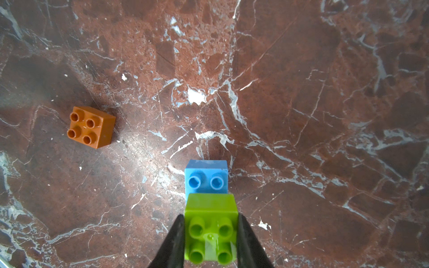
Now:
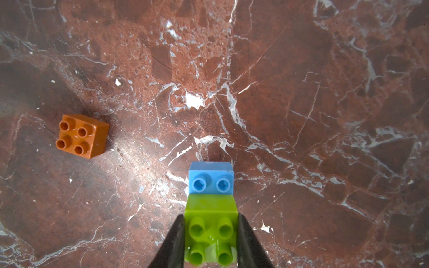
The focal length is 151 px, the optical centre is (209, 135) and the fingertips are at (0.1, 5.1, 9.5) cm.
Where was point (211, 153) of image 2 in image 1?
[212, 148]
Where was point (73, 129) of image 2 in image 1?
[82, 120]
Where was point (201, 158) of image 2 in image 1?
[201, 152]
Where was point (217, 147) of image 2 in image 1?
[217, 143]
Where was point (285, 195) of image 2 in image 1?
[284, 194]
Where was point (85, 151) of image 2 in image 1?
[93, 141]
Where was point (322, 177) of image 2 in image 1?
[323, 178]
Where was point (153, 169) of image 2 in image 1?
[156, 162]
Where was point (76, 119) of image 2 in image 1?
[85, 111]
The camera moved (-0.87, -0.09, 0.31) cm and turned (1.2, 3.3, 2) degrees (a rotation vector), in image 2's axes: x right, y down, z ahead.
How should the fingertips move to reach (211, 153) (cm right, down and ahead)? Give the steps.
Match in image 1: (212, 148)
Lens distortion: small
Without the rotation = (212, 148) rotated by (-1.2, -3.3, -2) degrees = (204, 151)
Parallax in x = 204 − 211 = -7 px, too small to triangulate
Estimated depth ≈ 16.2 cm
Right of the camera ≈ 0.3 cm
Down from the camera ≈ 1.8 cm
From the fingertips = (right, down, depth) − fingertips = (0.3, 1.8, 16.2) − (0.1, 5.1, 9.5) = (0.2, -3.3, 6.7) cm
Between the fingers? no
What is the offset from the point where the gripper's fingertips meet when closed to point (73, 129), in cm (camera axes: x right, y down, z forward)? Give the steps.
Match in image 1: (82, 120)
Lens distortion: small
Without the rotation = (82, 120) rotated by (-1.2, -3.3, -2) degrees = (66, 127)
Parallax in x = 66 − 73 = -7 px, too small to triangulate
Estimated depth ≈ 13.9 cm
Right of the camera = (x − centre x) × depth ÷ focal length = (73 − 209) × 13.9 ÷ 151 = -12.5 cm
Down from the camera = (y − centre y) × depth ÷ focal length = (129 − 135) × 13.9 ÷ 151 = -0.6 cm
From the fingertips = (right, down, depth) − fingertips = (-12.5, -0.6, 13.9) − (0.1, 5.1, 9.5) = (-12.6, -5.7, 4.4) cm
Between the fingers? no
